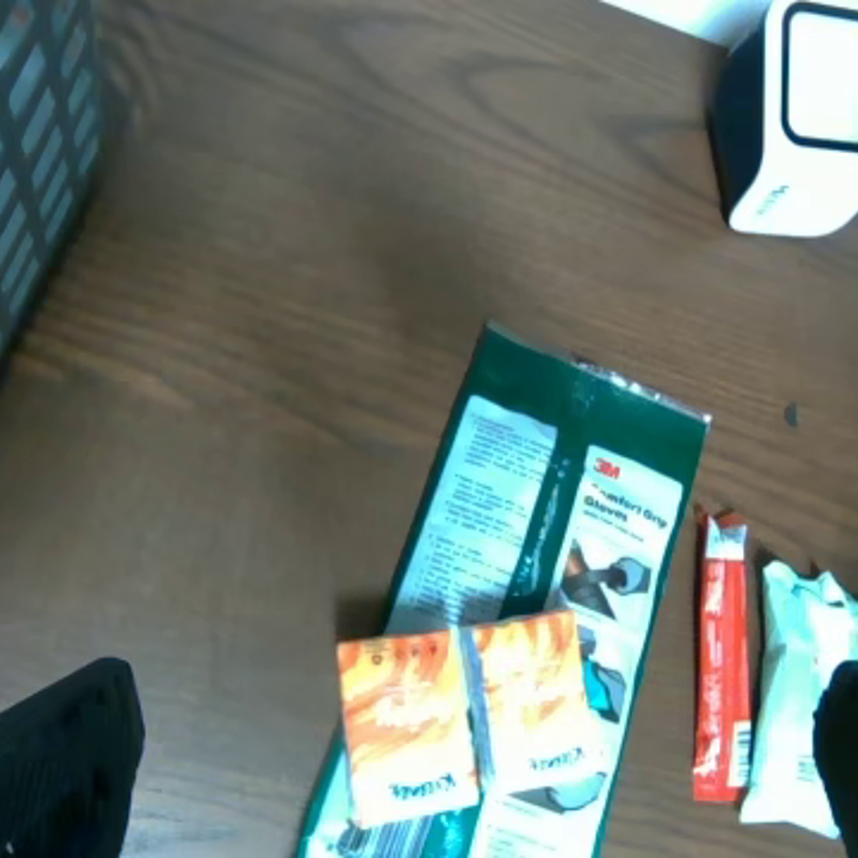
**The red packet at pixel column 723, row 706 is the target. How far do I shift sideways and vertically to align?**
right by 0.129 metres, down by 0.232 metres

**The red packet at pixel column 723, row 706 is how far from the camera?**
approximately 0.399 metres

